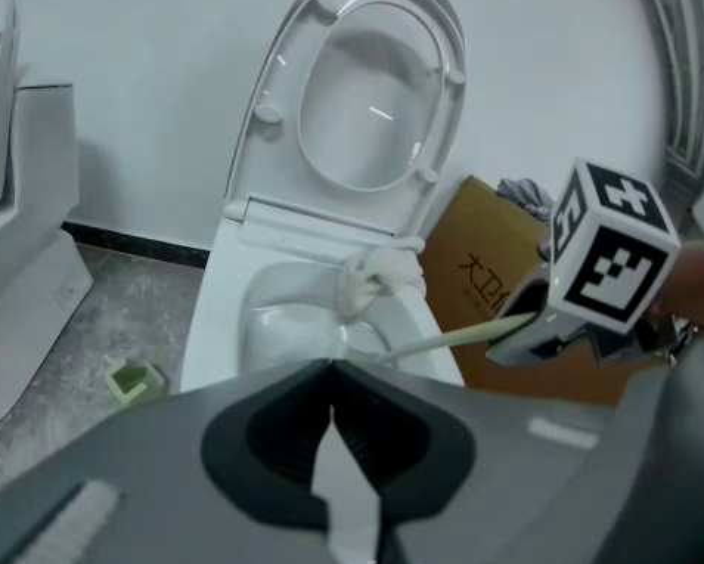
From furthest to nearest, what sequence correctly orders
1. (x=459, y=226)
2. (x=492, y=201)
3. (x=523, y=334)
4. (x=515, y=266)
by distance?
(x=459, y=226) > (x=492, y=201) > (x=515, y=266) > (x=523, y=334)

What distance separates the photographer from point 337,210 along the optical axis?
39.2 centimetres

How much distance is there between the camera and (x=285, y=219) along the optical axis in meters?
0.351

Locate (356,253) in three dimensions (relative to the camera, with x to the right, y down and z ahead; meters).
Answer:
(0.009, -0.051, 0.399)

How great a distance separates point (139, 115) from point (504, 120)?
116.3 cm

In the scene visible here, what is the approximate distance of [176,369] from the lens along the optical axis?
1.543 feet

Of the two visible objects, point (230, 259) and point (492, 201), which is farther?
point (492, 201)

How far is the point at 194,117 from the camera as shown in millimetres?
390

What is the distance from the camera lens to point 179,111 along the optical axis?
0.365m

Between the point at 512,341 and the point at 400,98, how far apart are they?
0.432 m

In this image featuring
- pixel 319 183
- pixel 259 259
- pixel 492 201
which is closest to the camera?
pixel 259 259

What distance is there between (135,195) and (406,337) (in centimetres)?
83.5

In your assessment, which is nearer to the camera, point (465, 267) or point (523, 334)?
point (523, 334)

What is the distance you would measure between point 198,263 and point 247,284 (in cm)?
60.1

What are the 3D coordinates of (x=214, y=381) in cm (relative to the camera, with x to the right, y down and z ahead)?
(-11.9, 9.3, 17.2)

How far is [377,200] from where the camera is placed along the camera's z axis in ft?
1.313

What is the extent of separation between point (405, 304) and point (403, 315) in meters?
0.017

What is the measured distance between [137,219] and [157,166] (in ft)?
0.699

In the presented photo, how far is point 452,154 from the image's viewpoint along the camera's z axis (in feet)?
2.168

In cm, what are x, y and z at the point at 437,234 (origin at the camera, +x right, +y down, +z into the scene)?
(33.8, -18.1, 84.3)

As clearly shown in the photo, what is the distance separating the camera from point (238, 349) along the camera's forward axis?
0.683ft

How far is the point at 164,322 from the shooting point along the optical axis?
1.734 feet

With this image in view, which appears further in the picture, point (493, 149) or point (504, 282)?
point (493, 149)
